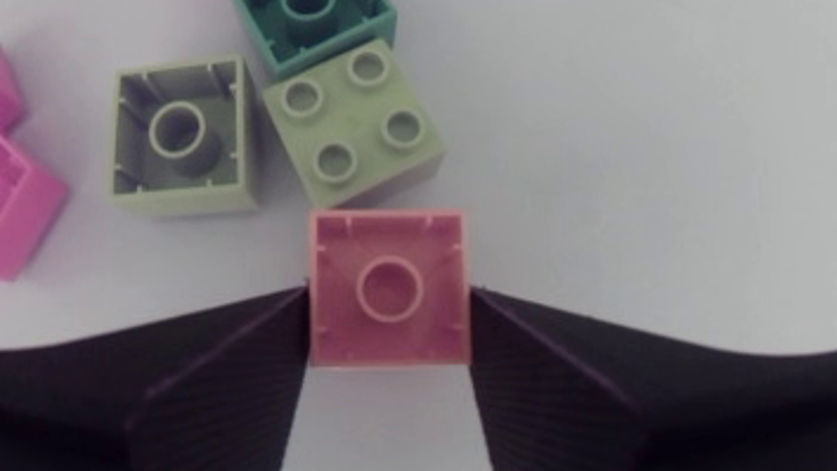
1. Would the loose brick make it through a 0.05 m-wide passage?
yes
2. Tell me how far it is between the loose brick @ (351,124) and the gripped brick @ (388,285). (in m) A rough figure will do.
0.04 m
